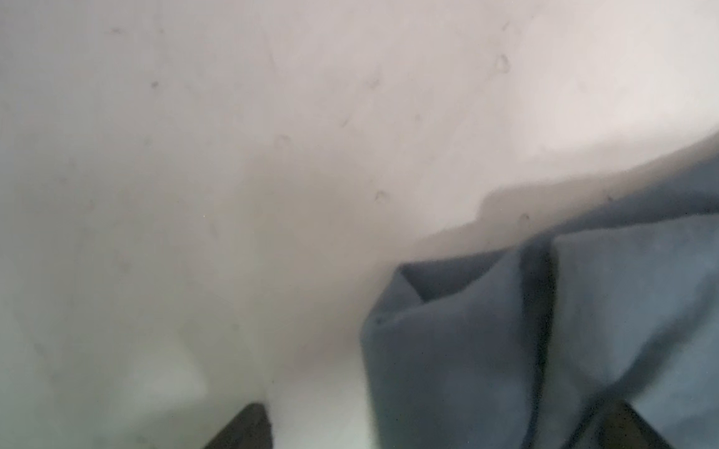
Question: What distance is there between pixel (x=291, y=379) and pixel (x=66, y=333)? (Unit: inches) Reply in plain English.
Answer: Going straight from pixel (x=291, y=379) to pixel (x=66, y=333) covers 1.7 in.

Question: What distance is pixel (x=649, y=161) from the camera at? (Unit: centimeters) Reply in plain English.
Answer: In this image, the depth of pixel (x=649, y=161) is roughly 9.2 cm.

